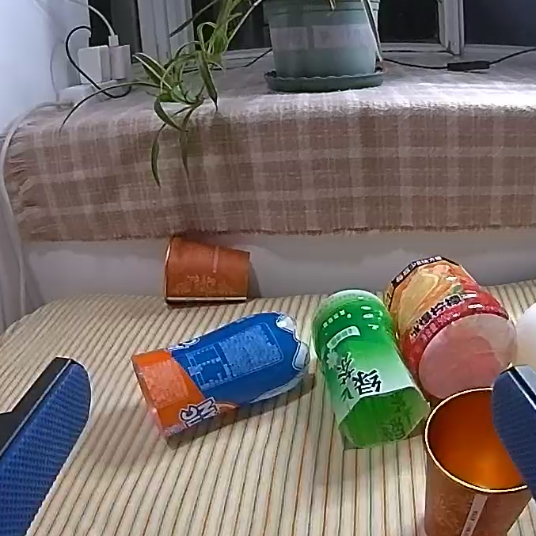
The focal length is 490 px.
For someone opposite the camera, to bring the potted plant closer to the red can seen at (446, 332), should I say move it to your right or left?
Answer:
left
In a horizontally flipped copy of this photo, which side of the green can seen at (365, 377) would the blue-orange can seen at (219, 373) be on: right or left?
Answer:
right
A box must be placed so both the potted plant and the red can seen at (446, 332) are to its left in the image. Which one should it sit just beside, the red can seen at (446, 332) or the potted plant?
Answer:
the red can
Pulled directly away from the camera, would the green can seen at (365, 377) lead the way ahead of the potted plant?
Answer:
no
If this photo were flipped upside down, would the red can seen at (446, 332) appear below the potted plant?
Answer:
no
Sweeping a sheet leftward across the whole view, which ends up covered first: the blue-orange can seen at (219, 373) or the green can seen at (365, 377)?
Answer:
the green can
